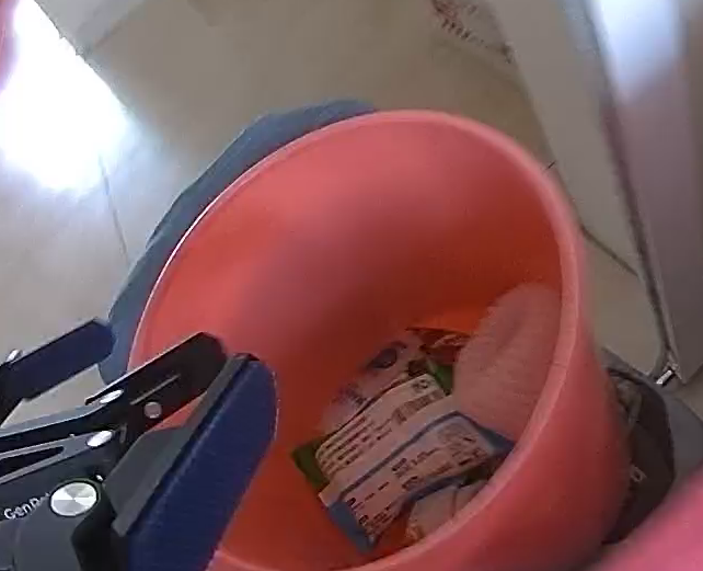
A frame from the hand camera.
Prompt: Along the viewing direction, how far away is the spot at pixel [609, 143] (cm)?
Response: Roughly 36.1 cm from the viewpoint.

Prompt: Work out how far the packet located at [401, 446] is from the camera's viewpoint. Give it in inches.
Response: 14.1 in.

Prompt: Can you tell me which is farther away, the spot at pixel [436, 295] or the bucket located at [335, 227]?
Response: The spot at pixel [436, 295] is more distant.

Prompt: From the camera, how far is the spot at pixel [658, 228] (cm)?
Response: It's 41.8 cm away.

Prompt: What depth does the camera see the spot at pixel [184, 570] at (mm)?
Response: 87 mm from the camera.

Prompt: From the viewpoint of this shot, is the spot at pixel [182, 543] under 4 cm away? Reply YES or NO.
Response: NO

